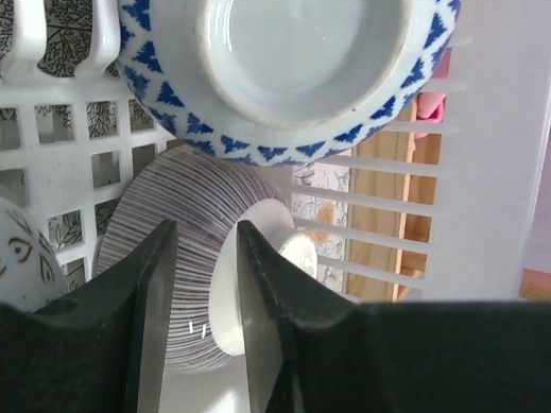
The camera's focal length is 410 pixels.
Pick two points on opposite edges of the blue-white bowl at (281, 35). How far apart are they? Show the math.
Physical span ≈ 8.2 cm
Edges: (122, 40), (448, 40)
Span in the image = 448 - 122 = 326 px
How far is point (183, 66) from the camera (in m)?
0.10
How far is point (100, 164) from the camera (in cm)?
15.7
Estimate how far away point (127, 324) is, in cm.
7.2
